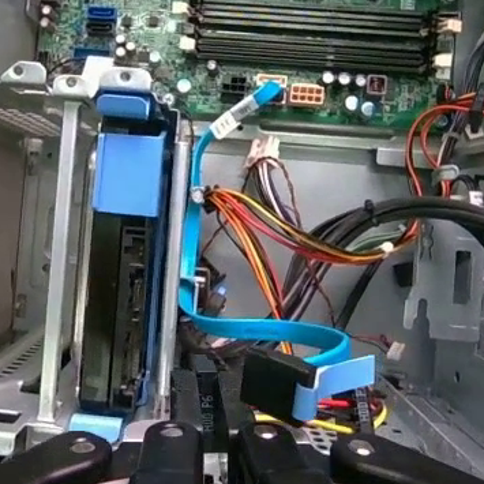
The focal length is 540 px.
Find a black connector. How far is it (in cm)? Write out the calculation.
Location: (273, 374)
Edge pixels: (266, 411), (284, 354)
Size in pixels = √((284 - 266)² + (411 - 354)²) = 60 px
Actual size ≈ 1.4 cm
Depth = focal length · actual size / size in pixels = 540 · 1.4 / 60 = 12.6 cm
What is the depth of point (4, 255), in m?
0.310
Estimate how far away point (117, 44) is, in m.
0.320
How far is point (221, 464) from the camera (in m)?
0.122
